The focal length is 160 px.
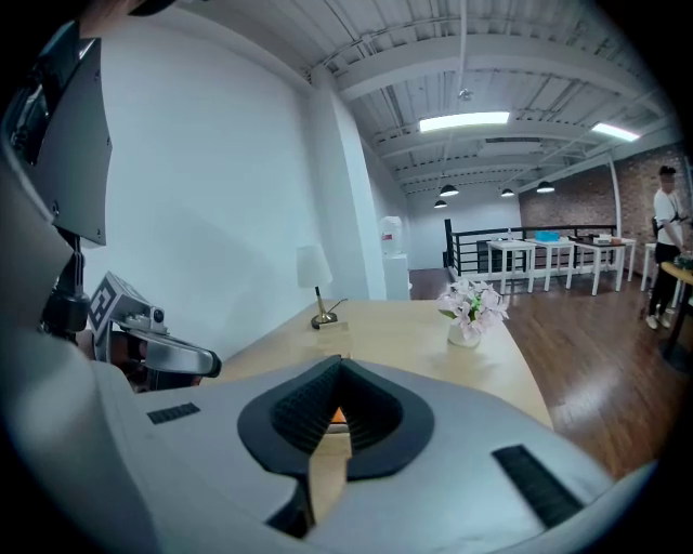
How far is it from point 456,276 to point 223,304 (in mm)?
3567

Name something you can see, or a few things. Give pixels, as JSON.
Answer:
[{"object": "orange pack", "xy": [338, 417]}]

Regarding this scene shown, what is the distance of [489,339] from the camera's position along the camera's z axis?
41.1 cm

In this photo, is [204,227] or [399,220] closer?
[204,227]

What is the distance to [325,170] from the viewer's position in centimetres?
117.9

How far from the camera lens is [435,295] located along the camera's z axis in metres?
2.562

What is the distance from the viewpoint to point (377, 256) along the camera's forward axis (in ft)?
5.069

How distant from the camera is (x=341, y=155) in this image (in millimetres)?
1094

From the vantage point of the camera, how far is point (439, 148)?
9.250 ft

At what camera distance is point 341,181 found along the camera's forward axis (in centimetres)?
115.3

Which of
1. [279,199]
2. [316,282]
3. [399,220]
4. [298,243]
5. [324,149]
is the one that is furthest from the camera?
[399,220]

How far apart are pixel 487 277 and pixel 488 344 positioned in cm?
301.4

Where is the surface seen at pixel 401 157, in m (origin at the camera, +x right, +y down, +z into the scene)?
(1.340, -2.829, 3.319)

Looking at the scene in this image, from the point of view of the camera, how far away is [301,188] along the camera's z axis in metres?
1.029

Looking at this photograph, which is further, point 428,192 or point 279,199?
point 428,192

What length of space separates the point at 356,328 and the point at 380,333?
0.378 ft

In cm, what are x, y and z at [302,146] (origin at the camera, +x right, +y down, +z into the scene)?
(-32.3, -97.6, 103.2)

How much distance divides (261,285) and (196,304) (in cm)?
31.3
